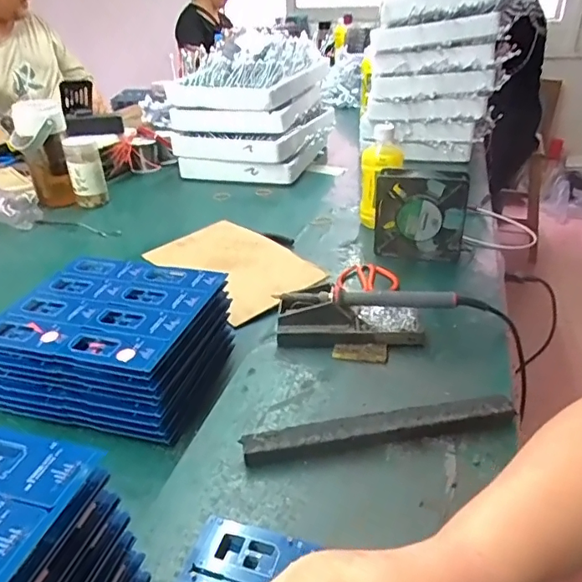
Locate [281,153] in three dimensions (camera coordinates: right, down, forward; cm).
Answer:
(-1.9, -26.9, 99.4)

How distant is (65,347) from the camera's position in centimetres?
44.9

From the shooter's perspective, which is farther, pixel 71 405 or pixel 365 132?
pixel 365 132

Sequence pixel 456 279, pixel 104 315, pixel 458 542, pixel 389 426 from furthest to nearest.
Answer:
pixel 456 279, pixel 104 315, pixel 389 426, pixel 458 542

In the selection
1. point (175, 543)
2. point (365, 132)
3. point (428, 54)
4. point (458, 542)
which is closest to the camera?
point (458, 542)

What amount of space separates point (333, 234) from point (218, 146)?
36.2 centimetres

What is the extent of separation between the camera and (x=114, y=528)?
31.8 centimetres

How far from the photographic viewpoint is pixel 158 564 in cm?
35.5

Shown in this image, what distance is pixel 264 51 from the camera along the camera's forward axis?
44.61 inches

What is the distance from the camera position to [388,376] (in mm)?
523

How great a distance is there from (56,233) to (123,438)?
1.750 ft

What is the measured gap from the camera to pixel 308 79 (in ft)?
3.502

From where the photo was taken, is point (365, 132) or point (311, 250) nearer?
point (311, 250)

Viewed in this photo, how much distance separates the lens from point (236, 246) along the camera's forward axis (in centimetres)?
76.1

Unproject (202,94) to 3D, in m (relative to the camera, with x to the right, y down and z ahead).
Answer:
(-0.179, -0.398, 1.034)

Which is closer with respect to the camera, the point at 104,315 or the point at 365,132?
the point at 104,315

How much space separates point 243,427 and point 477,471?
0.202 m

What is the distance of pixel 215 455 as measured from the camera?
0.438m

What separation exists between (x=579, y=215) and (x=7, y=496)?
9.146ft

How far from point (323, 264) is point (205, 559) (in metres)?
0.461

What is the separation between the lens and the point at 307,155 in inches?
42.88

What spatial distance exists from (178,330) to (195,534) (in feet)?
0.570

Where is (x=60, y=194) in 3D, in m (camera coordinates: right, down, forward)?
(-0.441, -0.185, 0.975)
